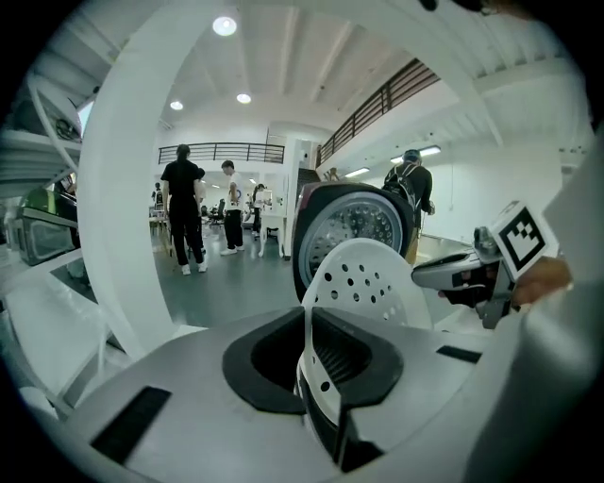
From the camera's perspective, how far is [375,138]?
2.311 m

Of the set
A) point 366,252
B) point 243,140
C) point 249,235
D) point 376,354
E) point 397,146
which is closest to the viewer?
point 376,354

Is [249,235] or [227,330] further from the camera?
[249,235]

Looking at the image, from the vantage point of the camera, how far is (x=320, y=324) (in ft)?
0.310

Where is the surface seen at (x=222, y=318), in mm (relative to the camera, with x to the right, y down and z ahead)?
(-765, 736, 1115)

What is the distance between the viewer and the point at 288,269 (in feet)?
7.228

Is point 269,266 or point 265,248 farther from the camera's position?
point 265,248

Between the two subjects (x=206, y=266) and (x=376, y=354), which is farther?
(x=206, y=266)

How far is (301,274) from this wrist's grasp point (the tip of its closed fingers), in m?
0.129

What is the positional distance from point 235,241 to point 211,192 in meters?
3.883

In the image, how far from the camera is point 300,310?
0.099m

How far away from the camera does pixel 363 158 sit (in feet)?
11.334

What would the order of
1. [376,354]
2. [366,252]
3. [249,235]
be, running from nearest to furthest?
[376,354] < [366,252] < [249,235]

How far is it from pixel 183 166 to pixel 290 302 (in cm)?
200.2

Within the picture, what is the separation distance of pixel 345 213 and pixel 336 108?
6827 mm

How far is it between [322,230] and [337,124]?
6705mm

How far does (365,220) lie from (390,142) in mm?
3309

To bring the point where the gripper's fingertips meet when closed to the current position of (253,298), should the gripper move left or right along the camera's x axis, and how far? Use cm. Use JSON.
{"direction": "left", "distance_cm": 57.7}

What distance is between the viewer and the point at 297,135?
509.4 centimetres

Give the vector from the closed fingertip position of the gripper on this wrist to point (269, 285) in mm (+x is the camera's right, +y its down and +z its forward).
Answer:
(-457, 537, 1634)

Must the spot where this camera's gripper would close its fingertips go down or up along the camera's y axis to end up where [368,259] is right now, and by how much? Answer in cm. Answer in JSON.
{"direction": "up", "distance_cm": 2.8}

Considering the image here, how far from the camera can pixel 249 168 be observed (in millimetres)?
5105

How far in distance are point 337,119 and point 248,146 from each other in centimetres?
374.7

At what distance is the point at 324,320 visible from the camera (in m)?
0.091

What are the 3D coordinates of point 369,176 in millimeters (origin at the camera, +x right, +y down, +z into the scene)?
(2015, -1948, 3985)

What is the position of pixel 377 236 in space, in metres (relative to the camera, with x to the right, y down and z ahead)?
(0.143, -0.006, 0.262)

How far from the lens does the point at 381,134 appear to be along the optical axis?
212.6 cm
